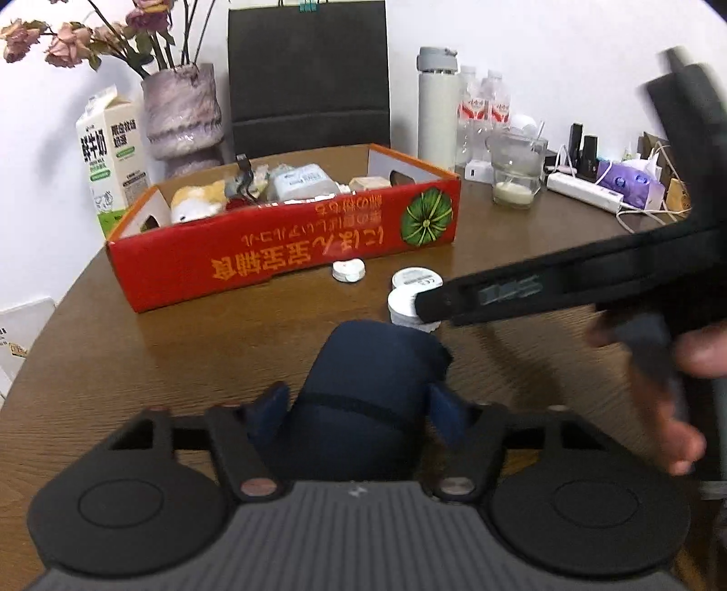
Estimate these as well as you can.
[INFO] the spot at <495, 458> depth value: 69 millimeters
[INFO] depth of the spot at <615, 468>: 53 millimeters
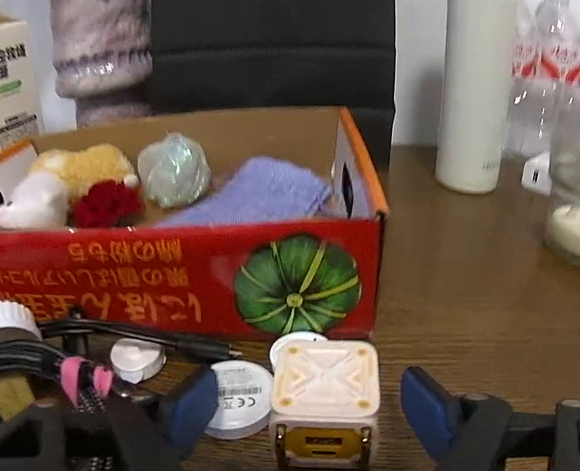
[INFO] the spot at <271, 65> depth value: 416 millimeters
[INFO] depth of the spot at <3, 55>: 374 millimeters
